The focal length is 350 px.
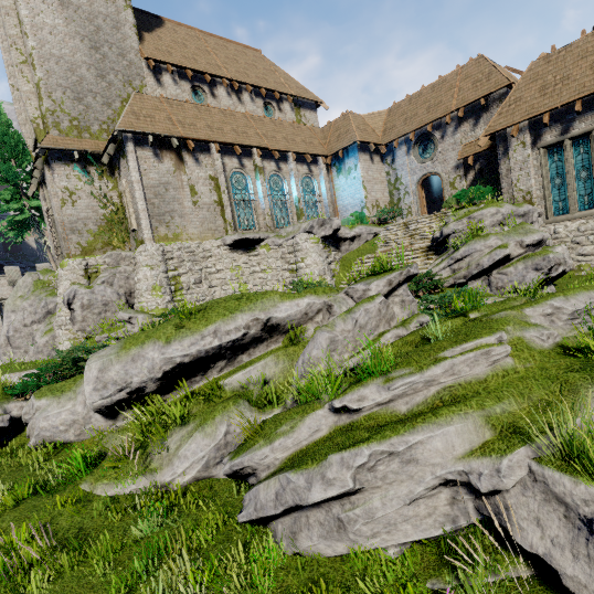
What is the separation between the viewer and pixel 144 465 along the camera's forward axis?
25.9 feet

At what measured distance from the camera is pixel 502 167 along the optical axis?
751 inches

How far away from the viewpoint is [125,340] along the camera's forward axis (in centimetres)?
1008

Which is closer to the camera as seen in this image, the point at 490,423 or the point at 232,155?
the point at 490,423

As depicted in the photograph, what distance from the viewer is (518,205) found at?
54.4 feet

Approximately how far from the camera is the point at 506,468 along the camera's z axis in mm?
3985

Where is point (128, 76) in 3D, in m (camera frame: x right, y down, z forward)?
(-10.16, -13.24, 21.98)

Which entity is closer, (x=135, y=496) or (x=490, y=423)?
(x=490, y=423)

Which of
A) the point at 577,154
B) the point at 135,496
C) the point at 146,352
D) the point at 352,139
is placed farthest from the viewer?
the point at 352,139

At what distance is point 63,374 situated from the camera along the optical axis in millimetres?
11568

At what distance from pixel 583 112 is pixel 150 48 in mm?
24413

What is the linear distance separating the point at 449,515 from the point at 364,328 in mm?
3785

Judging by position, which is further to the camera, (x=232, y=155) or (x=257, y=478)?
(x=232, y=155)

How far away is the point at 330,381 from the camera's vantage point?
6439 mm

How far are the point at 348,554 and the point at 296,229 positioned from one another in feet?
55.5

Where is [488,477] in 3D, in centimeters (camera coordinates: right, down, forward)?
(226, 214, 407)

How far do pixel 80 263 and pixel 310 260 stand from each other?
12.2m

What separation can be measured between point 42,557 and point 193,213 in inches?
692

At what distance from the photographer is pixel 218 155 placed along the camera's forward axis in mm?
21552

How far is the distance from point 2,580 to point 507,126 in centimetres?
2395

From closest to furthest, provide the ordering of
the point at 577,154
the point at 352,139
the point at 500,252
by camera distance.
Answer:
the point at 500,252 < the point at 577,154 < the point at 352,139

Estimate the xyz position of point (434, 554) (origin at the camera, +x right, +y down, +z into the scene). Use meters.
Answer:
(1.86, 3.49, 4.62)

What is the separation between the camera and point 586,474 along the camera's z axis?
3.37 meters
